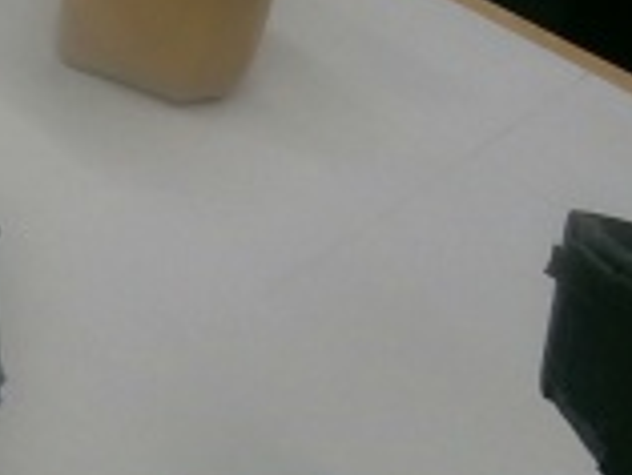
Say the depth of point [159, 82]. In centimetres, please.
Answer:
Approx. 27.8 cm
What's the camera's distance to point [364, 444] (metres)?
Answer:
Approx. 0.193 m
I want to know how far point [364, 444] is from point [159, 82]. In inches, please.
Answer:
Approx. 5.6 in
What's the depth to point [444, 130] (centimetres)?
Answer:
Approx. 34.0 cm
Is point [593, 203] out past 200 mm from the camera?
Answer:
Yes
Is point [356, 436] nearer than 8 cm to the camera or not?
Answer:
No
